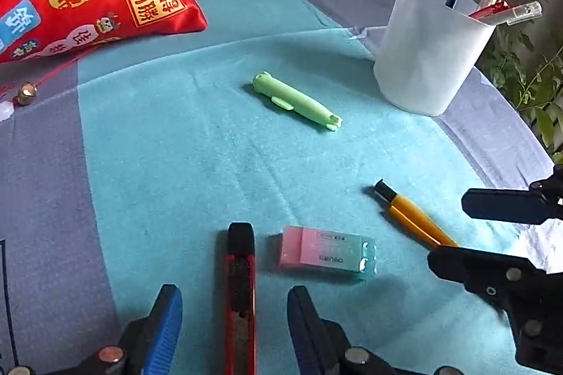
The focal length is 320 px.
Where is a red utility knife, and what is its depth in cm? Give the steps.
Pixel: (240, 341)
Edge pixels: (223, 352), (256, 352)
Size in pixels = 256 - 223 = 33 px
Actual size ~ 1.4 cm
Distance = focal length * actual size / size in pixels = 320 * 1.4 / 33 = 13.6 cm
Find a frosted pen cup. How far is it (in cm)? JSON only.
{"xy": [429, 46], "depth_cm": 16.2}
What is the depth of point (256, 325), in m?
0.137
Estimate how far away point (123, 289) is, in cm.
14.3
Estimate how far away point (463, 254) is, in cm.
11.5
